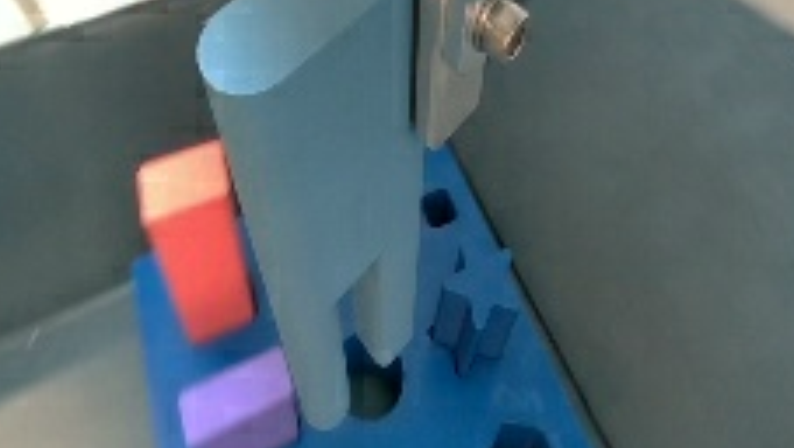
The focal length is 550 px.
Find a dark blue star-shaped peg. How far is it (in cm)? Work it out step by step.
Position in the image: (477, 313)
Opposite edges: (439, 301), (514, 318)
Size in pixels = √((514 − 439)² + (318 − 301)²) = 77 px
Real size ≈ 4.2 cm
Distance = focal length × real size ÷ size in pixels = 550 × 4.2 ÷ 77 = 30.0 cm
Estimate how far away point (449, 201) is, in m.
0.393
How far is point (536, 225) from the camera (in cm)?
41.2
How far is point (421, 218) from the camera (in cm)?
37.9
